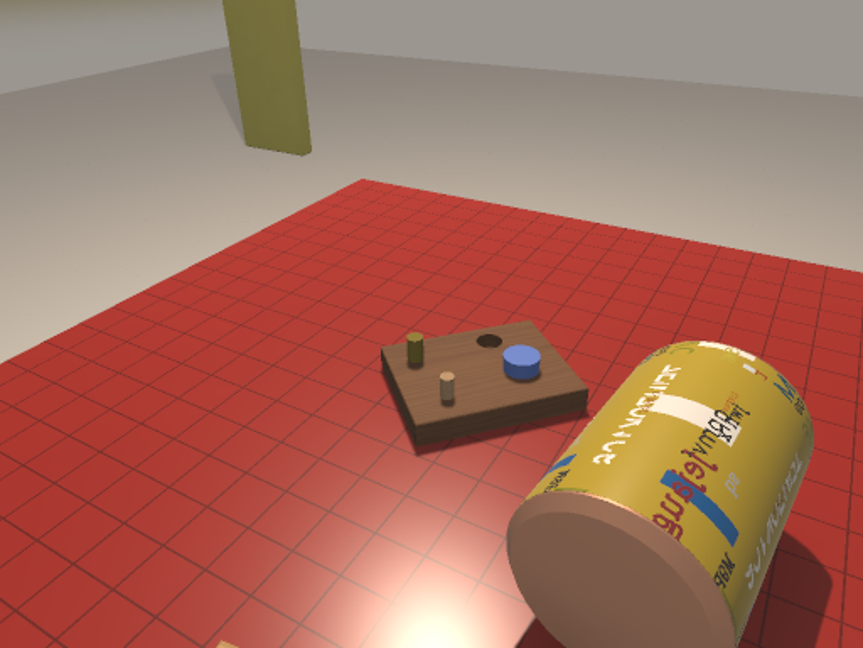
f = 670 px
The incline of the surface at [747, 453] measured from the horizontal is 35°.
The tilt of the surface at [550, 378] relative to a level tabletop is 0°.
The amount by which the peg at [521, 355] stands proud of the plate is 0.008 metres.
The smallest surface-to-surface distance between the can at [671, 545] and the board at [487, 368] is 0.037 metres.
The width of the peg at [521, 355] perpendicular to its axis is 0.019 metres.
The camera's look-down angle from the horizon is 31°.
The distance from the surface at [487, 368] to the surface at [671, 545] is 0.178 metres.
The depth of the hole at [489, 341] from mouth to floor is 0.007 metres.
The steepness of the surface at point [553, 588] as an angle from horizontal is 90°.
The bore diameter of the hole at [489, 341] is 0.015 metres.
